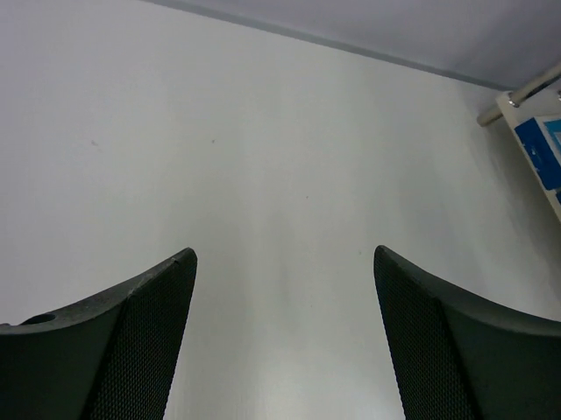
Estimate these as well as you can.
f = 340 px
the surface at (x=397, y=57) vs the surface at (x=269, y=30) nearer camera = surface at (x=269, y=30)
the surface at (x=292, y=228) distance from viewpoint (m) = 0.42
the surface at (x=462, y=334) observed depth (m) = 0.07
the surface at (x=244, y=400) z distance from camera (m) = 0.34
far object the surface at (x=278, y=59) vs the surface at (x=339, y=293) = surface at (x=278, y=59)
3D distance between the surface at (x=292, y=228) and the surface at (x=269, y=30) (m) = 0.33
